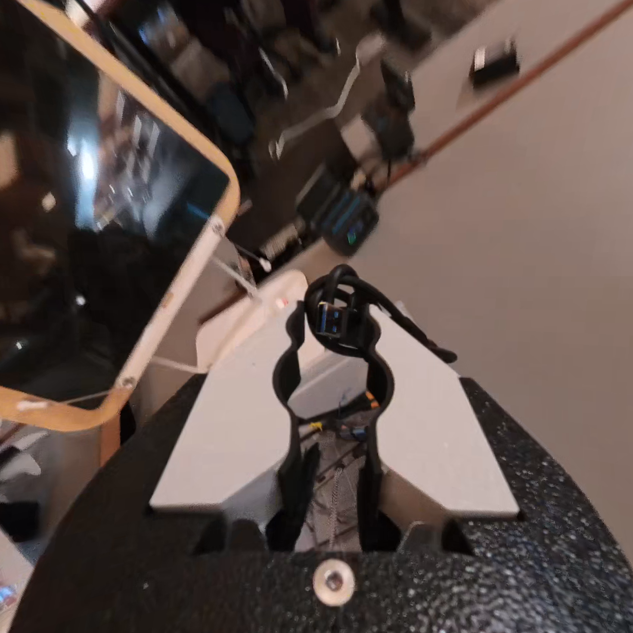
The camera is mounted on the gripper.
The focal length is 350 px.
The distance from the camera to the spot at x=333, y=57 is 2044 millimeters.
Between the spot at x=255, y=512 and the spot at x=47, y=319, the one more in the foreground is the spot at x=255, y=512.
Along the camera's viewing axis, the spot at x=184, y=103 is 1803 millimeters out.
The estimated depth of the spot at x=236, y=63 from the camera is 1897 millimeters.
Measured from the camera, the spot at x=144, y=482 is 66 millimeters away.
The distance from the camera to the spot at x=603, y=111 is 392 millimeters.
